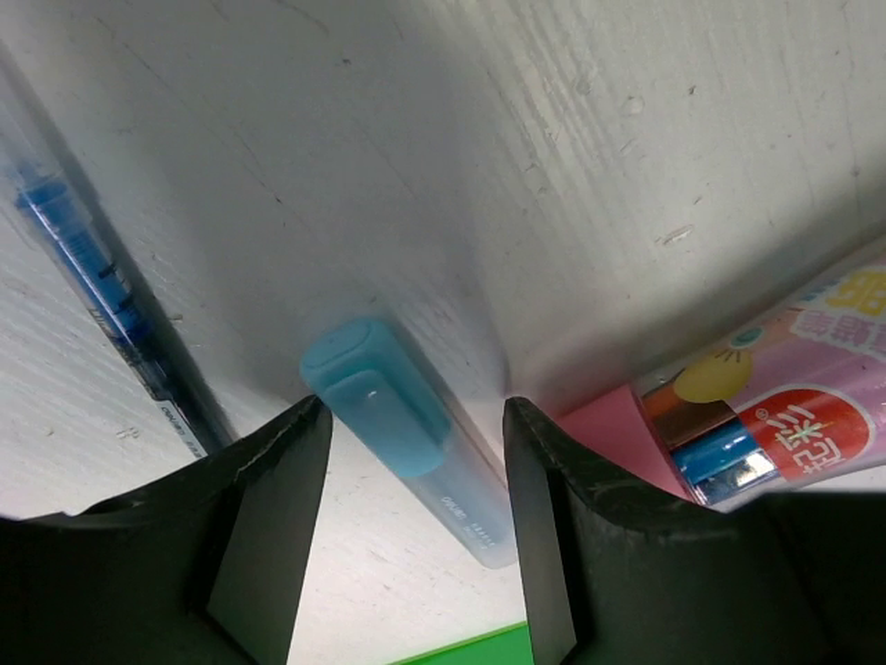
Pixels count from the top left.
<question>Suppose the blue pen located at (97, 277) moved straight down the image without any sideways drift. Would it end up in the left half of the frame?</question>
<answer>yes</answer>
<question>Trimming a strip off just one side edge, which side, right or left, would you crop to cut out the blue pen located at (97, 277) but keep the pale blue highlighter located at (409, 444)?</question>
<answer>left</answer>
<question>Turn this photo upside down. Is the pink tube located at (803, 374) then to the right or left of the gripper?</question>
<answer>left</answer>
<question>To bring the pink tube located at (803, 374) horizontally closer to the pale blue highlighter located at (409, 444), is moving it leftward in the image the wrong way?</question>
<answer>no</answer>
